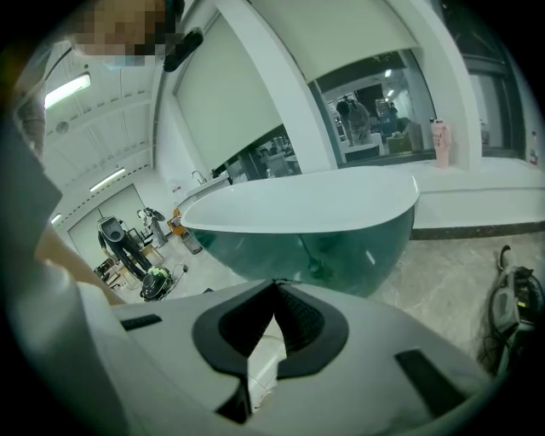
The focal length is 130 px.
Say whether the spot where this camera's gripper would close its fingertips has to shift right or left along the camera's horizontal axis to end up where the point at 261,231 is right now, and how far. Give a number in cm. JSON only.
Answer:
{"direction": "left", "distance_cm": 2.8}

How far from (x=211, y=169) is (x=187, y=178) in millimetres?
718

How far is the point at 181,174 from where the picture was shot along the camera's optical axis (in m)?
2.14

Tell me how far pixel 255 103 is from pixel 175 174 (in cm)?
252.4

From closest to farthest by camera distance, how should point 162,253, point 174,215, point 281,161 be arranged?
1. point 281,161
2. point 162,253
3. point 174,215

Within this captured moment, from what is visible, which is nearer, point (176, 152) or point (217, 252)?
point (217, 252)

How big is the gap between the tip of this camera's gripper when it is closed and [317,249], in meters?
0.23

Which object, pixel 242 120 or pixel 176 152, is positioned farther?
pixel 176 152

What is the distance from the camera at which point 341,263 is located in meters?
0.31

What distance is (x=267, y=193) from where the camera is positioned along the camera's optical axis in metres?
1.01

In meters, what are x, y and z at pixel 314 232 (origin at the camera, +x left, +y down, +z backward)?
(-0.091, 0.036, -0.278)

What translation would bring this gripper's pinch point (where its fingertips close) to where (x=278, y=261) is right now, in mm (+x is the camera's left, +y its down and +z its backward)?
(-22, 92, -301)

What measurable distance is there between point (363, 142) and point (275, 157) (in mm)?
873

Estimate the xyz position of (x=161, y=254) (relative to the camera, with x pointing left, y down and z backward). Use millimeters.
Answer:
(2720, 912, -2474)

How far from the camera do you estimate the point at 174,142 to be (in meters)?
1.71

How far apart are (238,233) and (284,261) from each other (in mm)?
175

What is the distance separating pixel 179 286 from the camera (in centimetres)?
115.9

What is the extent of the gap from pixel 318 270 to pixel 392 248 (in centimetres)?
21.6

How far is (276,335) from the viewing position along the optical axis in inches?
20.23

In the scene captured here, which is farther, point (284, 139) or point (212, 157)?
point (212, 157)

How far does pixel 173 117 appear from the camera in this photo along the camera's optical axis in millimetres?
1369

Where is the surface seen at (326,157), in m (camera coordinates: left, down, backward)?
(-0.319, -0.354, -0.705)

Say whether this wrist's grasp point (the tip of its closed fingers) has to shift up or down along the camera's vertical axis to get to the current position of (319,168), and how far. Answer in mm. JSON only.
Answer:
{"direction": "up", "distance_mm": 360}

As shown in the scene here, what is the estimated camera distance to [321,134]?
65.9cm

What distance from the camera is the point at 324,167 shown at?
0.74m

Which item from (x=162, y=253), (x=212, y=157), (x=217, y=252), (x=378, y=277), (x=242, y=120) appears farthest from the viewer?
(x=162, y=253)

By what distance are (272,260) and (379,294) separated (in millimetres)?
568
